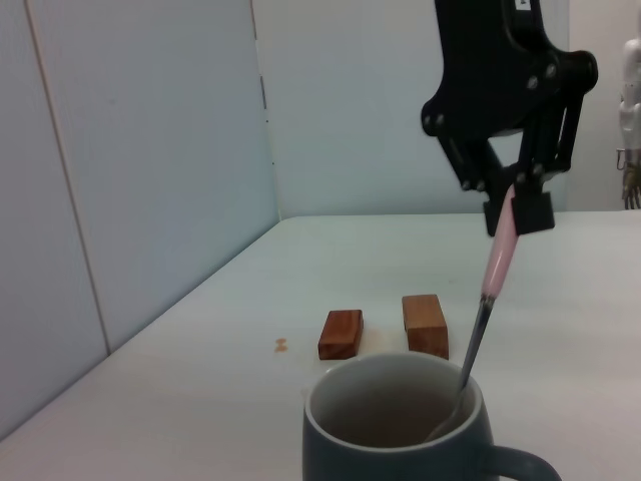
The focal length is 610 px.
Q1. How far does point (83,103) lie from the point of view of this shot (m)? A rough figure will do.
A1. About 0.53 metres.

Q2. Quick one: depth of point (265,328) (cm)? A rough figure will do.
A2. About 57 centimetres.

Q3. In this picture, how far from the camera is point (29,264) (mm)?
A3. About 473 millimetres.

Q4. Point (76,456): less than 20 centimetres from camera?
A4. No.

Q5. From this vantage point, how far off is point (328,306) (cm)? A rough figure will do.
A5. About 60 centimetres.

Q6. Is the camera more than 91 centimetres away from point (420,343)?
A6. No.

